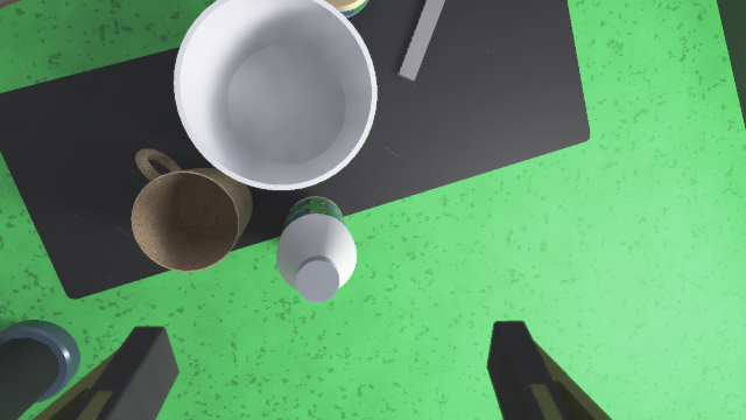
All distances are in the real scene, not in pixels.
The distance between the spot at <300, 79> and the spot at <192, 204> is 18.3 centimeters.
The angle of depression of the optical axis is 78 deg.
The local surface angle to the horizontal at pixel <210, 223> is 0 deg.
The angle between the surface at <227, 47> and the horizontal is 84 deg.
